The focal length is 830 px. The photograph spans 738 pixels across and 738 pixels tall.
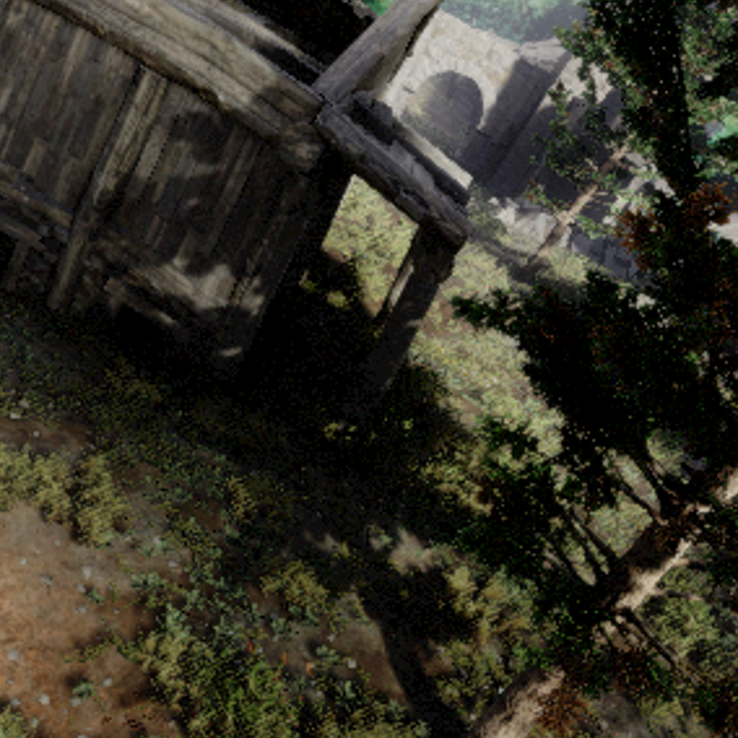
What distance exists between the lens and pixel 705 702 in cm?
596

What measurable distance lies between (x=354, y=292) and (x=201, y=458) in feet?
24.6

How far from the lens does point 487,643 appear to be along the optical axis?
9607 mm

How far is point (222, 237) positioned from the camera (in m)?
10.8

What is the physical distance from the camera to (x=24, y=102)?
10.5m

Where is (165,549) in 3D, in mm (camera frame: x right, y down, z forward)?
(-2035, 1756, 8118)

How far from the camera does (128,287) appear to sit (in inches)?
437

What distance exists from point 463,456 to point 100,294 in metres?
5.66

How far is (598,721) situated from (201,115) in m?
8.40

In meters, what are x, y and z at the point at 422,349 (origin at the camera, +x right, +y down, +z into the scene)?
(0.92, -0.41, 15.65)

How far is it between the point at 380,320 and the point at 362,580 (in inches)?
288

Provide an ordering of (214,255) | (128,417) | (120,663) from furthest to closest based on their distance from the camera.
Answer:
(214,255) → (128,417) → (120,663)

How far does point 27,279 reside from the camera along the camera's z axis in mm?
11213

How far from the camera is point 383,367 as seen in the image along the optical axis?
438 inches

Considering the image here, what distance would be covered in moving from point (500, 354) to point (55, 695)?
12.6 metres

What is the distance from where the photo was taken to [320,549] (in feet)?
30.8

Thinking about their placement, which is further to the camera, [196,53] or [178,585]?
[196,53]

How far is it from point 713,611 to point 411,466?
4.90 meters

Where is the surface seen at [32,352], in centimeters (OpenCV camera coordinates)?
(-431, -23, 1021)

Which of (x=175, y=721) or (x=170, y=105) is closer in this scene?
(x=175, y=721)

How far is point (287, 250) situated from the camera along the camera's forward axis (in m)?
10.8

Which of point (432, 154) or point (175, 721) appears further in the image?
point (432, 154)

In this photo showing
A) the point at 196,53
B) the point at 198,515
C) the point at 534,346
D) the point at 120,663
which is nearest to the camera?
the point at 534,346
